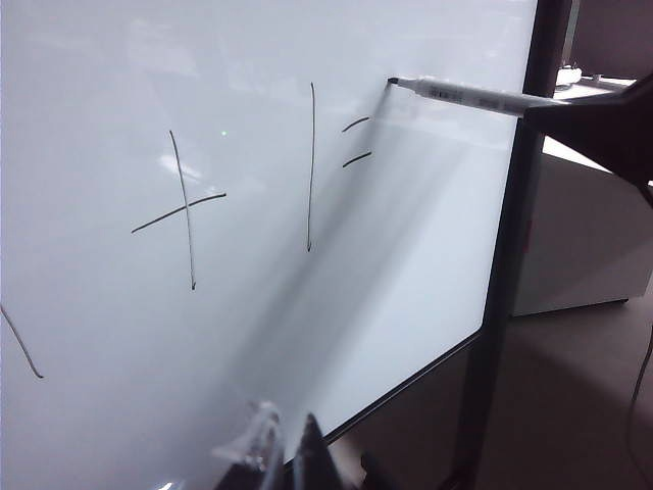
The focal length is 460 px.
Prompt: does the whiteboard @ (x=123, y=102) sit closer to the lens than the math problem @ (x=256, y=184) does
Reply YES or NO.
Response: YES

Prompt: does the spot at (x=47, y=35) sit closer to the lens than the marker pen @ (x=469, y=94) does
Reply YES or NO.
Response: YES

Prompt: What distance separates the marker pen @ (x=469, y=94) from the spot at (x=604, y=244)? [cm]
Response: 138

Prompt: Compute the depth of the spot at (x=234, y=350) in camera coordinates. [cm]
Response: 36

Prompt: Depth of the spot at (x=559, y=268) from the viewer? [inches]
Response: 59

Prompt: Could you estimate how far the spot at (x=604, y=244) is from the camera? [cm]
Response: 148

